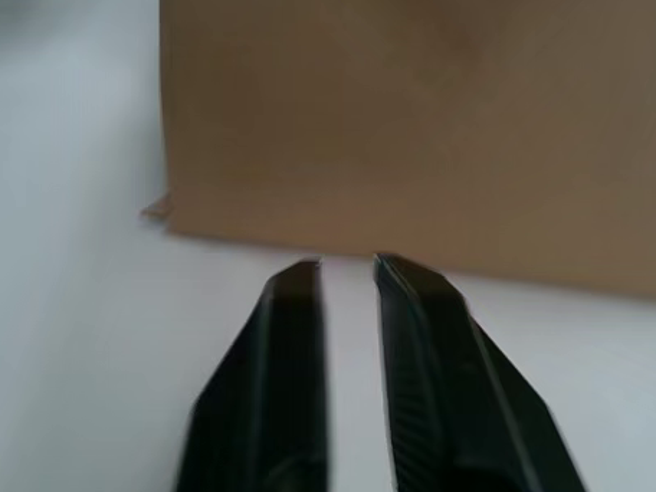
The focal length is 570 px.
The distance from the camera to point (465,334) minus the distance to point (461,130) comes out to -8.6 centimetres.
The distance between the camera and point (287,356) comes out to 6.6 centimetres.
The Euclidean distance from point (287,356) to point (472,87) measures 10.6 centimetres.
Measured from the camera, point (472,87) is 14.7 centimetres away.
